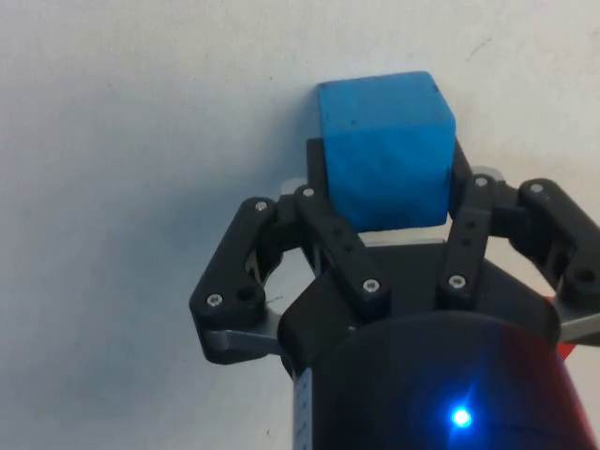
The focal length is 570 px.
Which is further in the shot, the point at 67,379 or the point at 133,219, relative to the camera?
the point at 67,379

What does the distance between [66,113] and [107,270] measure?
93mm

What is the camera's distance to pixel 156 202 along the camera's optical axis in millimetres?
290

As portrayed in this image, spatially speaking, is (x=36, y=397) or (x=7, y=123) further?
(x=36, y=397)

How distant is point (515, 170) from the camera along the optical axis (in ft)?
0.953

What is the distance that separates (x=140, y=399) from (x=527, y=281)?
10.21 inches

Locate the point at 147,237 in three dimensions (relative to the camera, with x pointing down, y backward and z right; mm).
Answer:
(1, -303, -82)

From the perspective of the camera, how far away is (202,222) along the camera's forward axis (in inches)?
11.79

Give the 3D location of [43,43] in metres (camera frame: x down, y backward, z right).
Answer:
(-0.080, -0.240, -0.108)

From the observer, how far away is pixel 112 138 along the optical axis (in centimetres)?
26.8

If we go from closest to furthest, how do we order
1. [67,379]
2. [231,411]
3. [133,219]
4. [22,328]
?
[133,219]
[22,328]
[67,379]
[231,411]

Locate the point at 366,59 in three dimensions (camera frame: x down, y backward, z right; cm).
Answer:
(-7.7, -25.2, 2.8)

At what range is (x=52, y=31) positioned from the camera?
237 mm

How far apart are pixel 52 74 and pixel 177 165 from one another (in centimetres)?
6.6

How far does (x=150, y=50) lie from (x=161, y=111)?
2.8 centimetres

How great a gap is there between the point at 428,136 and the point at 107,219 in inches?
6.78

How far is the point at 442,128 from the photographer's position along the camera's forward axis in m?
0.207

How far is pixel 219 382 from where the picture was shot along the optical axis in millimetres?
378

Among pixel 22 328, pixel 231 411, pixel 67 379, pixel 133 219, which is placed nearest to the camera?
pixel 133 219

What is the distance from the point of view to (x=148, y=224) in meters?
0.298

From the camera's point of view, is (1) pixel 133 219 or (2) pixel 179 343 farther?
(2) pixel 179 343

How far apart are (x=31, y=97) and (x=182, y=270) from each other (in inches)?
4.56

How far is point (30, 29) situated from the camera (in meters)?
0.236
